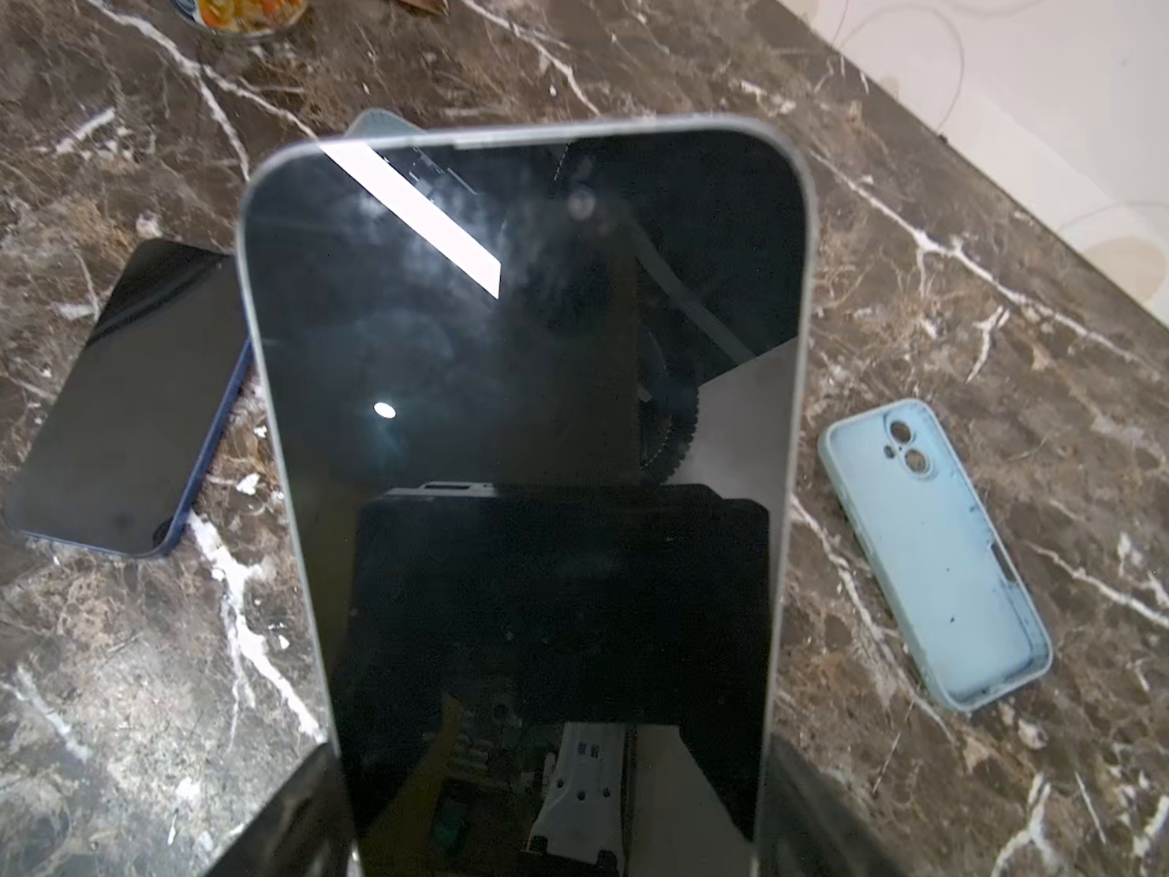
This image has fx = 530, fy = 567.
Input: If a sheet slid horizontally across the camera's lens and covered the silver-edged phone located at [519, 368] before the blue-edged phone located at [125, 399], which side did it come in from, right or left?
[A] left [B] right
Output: B
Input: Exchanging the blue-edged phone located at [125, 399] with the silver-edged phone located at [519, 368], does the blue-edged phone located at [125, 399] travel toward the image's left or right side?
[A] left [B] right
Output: B
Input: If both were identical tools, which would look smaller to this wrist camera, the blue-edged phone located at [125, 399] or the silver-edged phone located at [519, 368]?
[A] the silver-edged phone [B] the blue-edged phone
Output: B
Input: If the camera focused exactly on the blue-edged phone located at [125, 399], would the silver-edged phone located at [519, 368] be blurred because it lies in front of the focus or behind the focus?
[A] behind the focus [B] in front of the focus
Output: B
